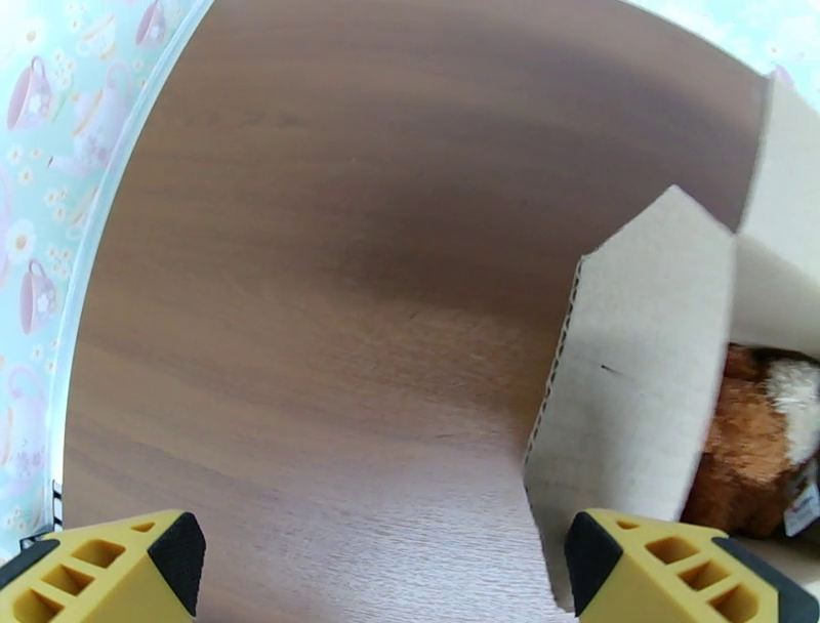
Should the hand be moved left or right to match up with the box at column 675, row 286? Answer: Right.
On the wrist camera, does the arm need to shift up or down to be pointed dead at the box? Answer: Up.
If the gripper moves 2 inches in the direction it points, is it still short of the box, or not? Answer: No.
